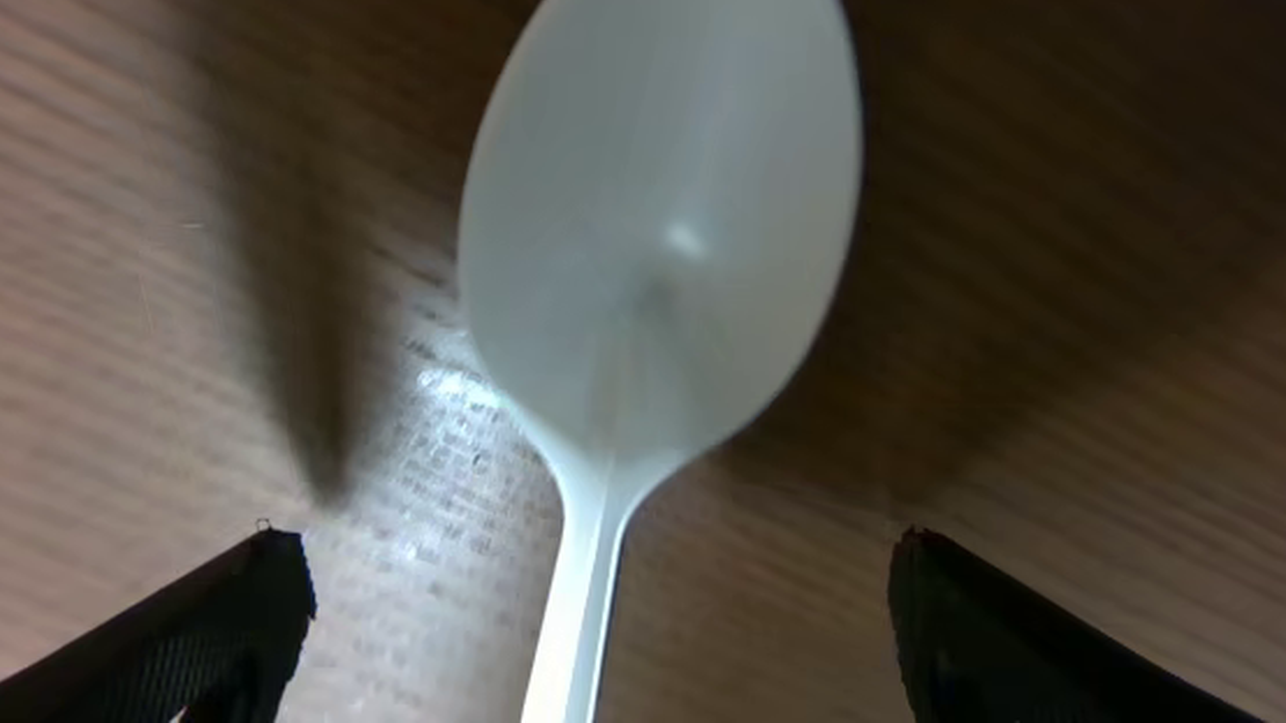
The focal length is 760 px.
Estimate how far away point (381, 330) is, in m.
0.093
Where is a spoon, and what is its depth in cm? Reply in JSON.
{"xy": [659, 209], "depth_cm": 7.8}
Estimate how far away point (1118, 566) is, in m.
0.108
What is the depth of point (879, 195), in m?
0.083
